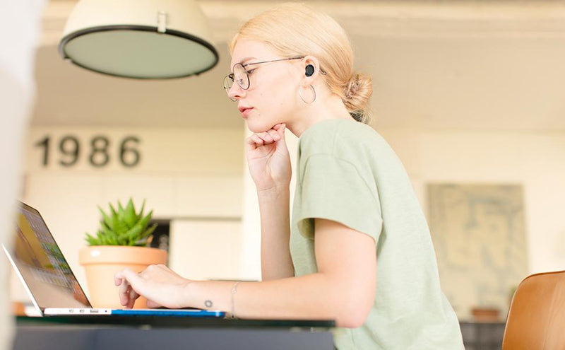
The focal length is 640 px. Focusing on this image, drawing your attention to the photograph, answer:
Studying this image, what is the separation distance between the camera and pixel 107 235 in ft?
4.23

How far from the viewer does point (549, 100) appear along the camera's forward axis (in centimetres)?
553

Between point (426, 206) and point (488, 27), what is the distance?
2.58m

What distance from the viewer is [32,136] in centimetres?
651

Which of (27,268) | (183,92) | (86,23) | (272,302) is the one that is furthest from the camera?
(183,92)

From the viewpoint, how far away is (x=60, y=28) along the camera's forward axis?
13.6 ft

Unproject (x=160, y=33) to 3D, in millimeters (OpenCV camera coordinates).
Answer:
(-382, -442, 2020)

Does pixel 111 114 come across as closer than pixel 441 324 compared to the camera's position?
No

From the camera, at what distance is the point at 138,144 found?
6.48 meters

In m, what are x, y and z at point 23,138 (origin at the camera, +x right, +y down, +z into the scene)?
(-0.13, -0.02, 0.34)

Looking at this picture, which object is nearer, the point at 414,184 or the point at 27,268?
the point at 27,268

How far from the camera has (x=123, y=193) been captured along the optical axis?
6.36 meters

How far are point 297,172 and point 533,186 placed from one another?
238 inches

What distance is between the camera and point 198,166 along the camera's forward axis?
6.45 m

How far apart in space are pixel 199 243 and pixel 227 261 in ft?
1.06

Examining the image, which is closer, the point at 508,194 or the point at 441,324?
the point at 441,324

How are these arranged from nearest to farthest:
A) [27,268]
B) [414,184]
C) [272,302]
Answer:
[272,302]
[27,268]
[414,184]

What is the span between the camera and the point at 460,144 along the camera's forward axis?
6.49 m

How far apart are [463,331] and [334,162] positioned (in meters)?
4.76

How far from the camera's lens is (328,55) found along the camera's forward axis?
109cm

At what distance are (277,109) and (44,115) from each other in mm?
5593

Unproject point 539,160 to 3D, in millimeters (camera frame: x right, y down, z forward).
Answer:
(2576, -148, 6453)

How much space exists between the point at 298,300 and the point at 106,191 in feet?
19.2
